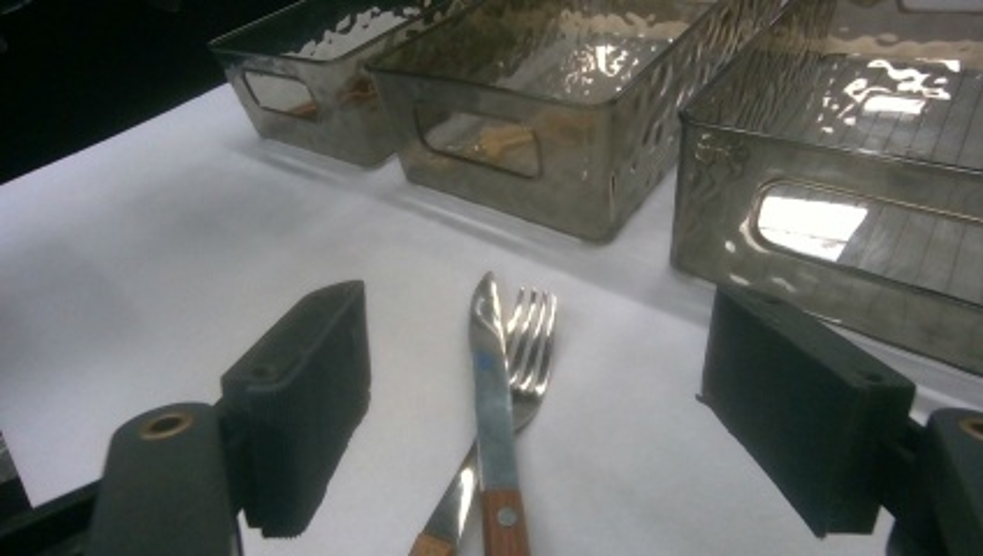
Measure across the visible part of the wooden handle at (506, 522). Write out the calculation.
Physical span ≈ 1.3 cm
Endpoints: (484, 525), (525, 520)
Apparent span = √((525 − 484)² + (525 − 520)²) = 41 px
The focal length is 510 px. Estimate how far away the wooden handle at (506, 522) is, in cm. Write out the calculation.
Depth = focal length × physical span / apparent span = 510 × 1.3 / 41 = 16.2 cm
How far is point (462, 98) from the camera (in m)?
0.247
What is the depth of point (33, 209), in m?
0.386
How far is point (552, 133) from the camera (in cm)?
22.5
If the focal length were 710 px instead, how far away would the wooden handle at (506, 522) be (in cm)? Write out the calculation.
Depth = focal length × physical span / apparent span = 710 × 1.3 / 41 = 22.5 cm
